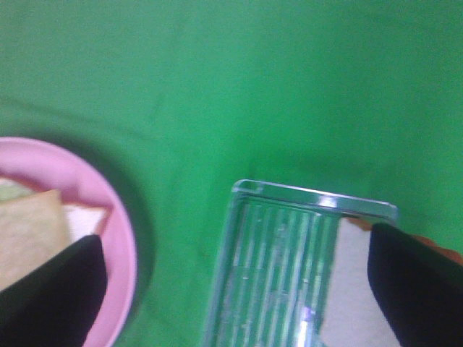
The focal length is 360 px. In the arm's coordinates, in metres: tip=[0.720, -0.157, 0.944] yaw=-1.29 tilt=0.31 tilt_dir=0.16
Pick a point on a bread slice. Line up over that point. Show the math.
Bread slice: at (34, 234)
Going straight down, the gripper lands at: (216, 180)
Error right in the image ≈ -0.146 m
Error up in the image ≈ -0.040 m
Image right, in the arm's axes = (cos(yaw), sin(yaw)) = (cos(-1.29), sin(-1.29)) = (0.277, -0.961)
Image up, in the arm's axes = (-sin(yaw), cos(yaw)) = (0.961, 0.277)
Move = error right × image right + error up × image up = -0.146 × (0.277, -0.961) + (-0.040) × (0.961, 0.277) = (-0.079, 0.129) m
New position = tip + move = (0.720, -0.157) + (-0.079, 0.129) = (0.641, -0.028) m
Length of the move = √((-0.079)² + 0.129²) = 0.151 m
Lined up already (within 0.02 m)? 0.151 ≥ 0.02, so no
